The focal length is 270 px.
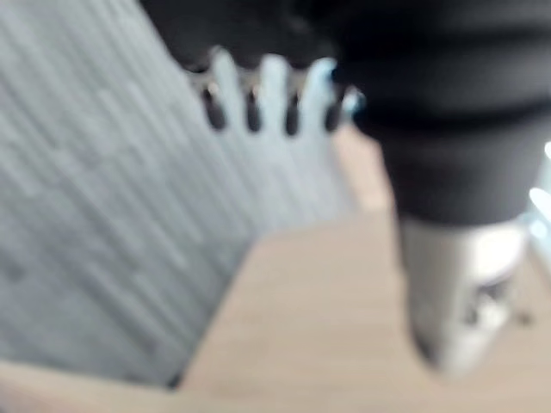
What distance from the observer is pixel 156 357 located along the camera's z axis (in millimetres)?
696

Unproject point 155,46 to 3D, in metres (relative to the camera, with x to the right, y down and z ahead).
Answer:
(-0.396, -0.554, 0.850)

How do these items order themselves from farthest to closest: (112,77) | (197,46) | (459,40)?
(112,77), (197,46), (459,40)

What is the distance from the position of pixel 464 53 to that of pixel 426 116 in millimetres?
18

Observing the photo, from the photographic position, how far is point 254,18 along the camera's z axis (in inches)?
2.97

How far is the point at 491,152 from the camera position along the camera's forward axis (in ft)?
0.265

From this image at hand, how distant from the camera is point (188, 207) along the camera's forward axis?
2.824 feet

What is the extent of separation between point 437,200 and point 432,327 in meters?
0.078

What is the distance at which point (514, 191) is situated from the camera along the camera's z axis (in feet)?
0.299

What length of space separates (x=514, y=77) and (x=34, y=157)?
29.91 inches

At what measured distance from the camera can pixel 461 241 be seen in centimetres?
10.5

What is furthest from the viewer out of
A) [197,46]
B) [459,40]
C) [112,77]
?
[112,77]

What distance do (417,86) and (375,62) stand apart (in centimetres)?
1.4

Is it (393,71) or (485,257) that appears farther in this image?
(485,257)

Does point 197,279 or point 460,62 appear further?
point 197,279

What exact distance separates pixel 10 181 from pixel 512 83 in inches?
29.06

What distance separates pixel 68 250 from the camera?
578 mm

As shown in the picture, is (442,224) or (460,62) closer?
(460,62)

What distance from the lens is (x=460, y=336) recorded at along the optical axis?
0.136 m

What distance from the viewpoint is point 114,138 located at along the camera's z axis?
708 mm

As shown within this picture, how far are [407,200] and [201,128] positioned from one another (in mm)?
962

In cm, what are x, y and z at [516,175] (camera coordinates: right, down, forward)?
(7.6, -1.5, 8.7)

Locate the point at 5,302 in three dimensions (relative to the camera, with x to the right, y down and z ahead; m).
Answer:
(-0.493, 0.144, 0.477)
